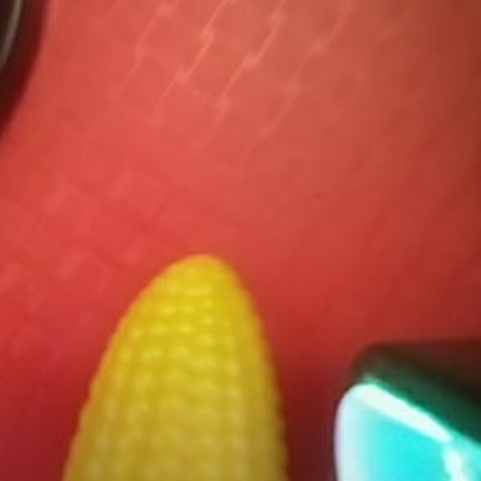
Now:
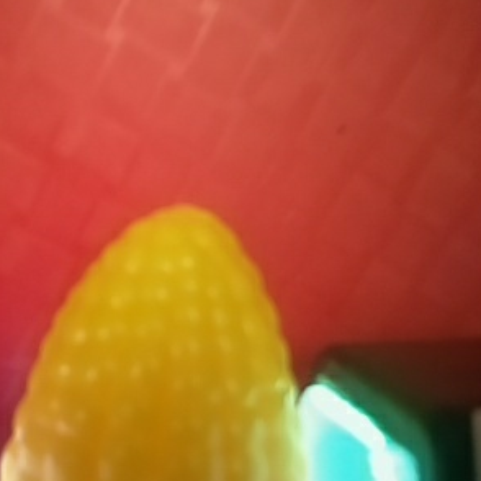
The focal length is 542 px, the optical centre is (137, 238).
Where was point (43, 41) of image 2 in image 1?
[105, 119]
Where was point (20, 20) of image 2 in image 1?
[91, 104]
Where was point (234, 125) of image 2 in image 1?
[236, 185]
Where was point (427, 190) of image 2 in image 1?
[384, 244]
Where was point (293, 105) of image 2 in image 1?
[281, 174]
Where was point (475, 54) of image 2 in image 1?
[425, 144]
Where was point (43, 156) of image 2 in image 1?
[98, 198]
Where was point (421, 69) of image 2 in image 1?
[381, 153]
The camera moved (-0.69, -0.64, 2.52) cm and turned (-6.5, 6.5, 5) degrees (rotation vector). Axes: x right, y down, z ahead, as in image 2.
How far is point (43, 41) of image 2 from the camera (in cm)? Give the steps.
In image 1: (105, 119)
Lens distortion: small
Without the rotation = (105, 119) rotated by (6.5, -6.5, -5) degrees = (27, 57)
Disparity in x = 27 - 43 = -16 px
Pixels from centre = 27 - 137 = -110 px
Depth = (focal length * move right - pixels from centre * move ahead) / disparity = (542 * (-0.69) - (-110) * 2.52) / (-16) = (-373.98 - (-277.2)) / (-16) = -96.78 / (-16) = 6.0 cm
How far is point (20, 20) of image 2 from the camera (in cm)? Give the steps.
In image 1: (91, 104)
Lens distortion: small
Without the rotation = (91, 104) rotated by (6.5, -6.5, -5) degrees = (10, 41)
Disparity in y = 41 - 20 = 21 px
Pixels from centre = 41 - 238 = -197 px
Depth = (focal length * move down - pixels from centre * move ahead) / disparity = (542 * (-0.64) - (-197) * 2.52) / 21 = (-346.88 - (-496.44)) / 21 = 149.56 / 21 = 7.1 cm
